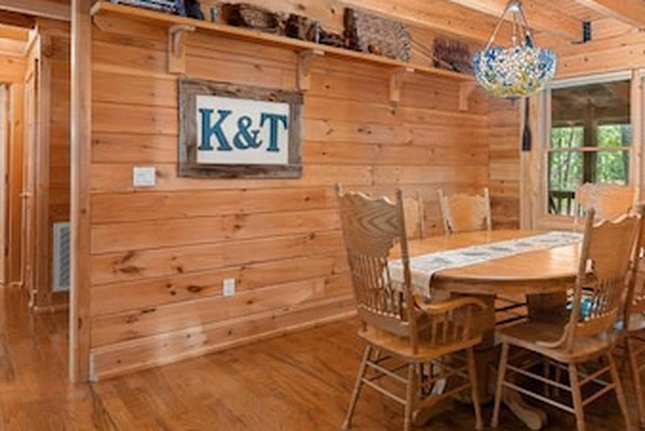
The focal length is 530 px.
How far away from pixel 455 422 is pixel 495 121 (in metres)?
3.39

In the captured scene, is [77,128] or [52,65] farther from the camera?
[52,65]

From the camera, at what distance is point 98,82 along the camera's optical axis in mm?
3227

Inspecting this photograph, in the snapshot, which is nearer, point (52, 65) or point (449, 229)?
point (449, 229)

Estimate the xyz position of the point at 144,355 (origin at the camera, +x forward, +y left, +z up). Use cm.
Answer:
(348, 101, -81)

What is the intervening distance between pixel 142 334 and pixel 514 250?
2242 millimetres

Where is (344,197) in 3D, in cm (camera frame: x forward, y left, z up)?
(236, -11, 9)

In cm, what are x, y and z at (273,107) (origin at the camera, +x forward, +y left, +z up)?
(381, 32, 77)

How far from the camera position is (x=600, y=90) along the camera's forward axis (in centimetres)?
425

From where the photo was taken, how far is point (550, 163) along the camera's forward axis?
466 centimetres

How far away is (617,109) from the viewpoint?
4.11 meters

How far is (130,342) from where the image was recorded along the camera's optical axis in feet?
11.3

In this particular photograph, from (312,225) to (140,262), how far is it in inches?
47.4

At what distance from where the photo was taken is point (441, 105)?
480cm

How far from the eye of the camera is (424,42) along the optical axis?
15.0ft

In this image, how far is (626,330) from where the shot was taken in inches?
91.1

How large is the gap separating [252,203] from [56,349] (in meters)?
1.55

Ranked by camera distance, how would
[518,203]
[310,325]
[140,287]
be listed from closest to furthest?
[140,287]
[310,325]
[518,203]

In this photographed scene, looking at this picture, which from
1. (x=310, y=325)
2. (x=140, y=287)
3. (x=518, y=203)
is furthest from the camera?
(x=518, y=203)

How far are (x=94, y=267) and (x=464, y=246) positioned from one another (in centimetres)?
209

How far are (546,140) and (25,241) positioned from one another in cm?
497

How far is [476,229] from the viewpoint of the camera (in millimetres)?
3685

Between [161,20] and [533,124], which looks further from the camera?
[533,124]
